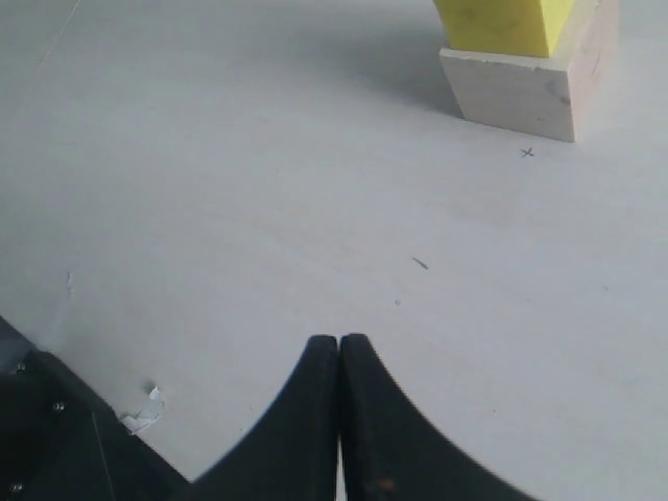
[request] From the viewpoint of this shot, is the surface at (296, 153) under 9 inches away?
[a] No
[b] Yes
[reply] [a]
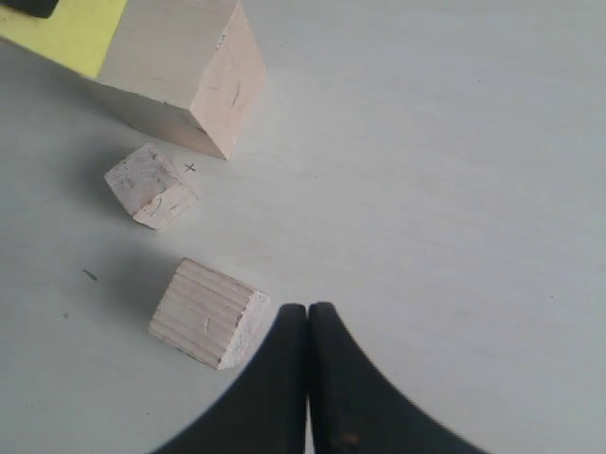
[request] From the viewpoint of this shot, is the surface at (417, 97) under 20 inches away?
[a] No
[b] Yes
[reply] [b]
